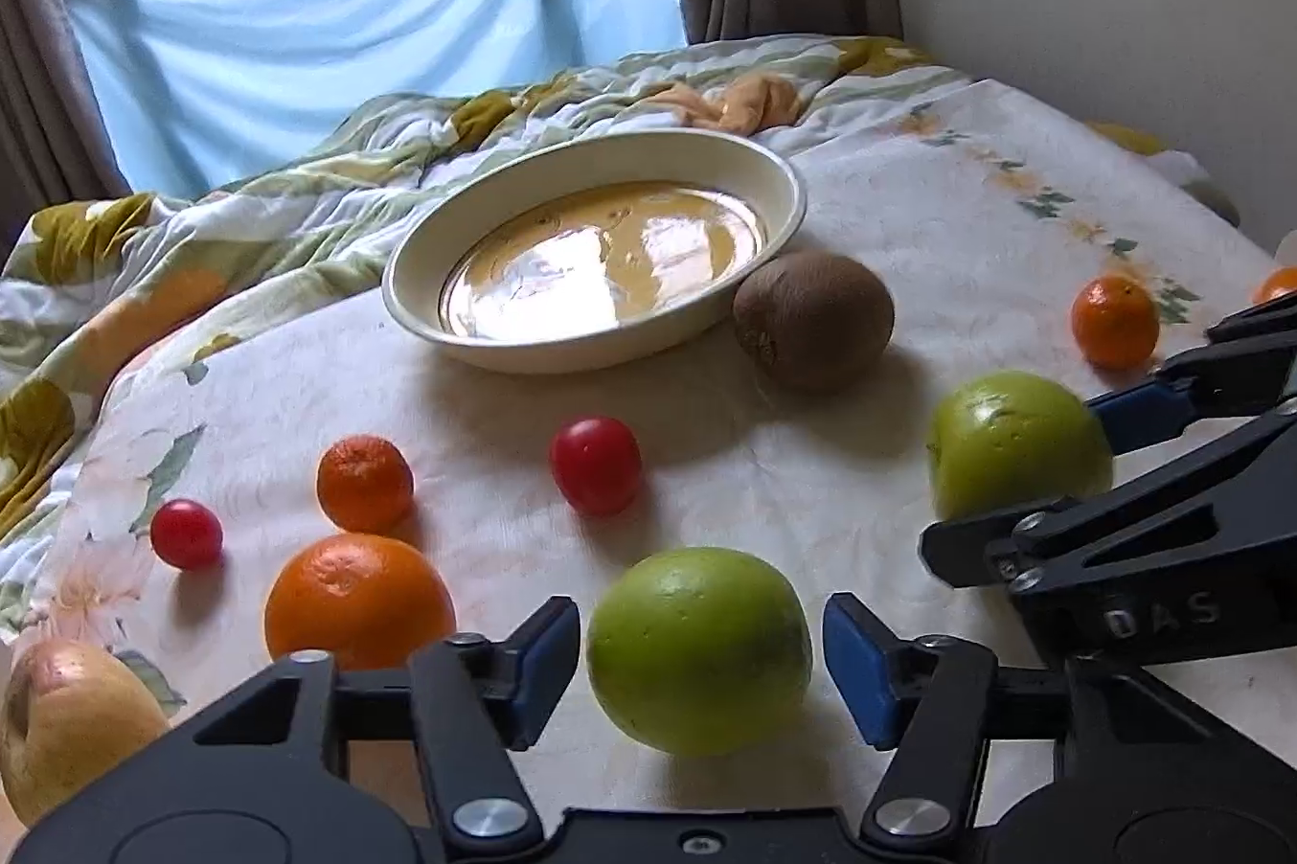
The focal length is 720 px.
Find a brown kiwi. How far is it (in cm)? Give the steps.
Position in the image: (809, 314)
Endpoints: (767, 263), (864, 373)
Span in pixels = √((864 - 767)² + (373 - 263)²) = 147 px
True span ≈ 5.0 cm
Depth = focal length · true span / span in pixels = 720 · 5.0 / 147 = 24.5 cm
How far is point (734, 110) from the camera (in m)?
0.847
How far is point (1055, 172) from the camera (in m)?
0.347
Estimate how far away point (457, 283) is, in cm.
32.5
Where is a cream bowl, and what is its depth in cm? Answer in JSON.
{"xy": [698, 158], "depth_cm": 35.3}
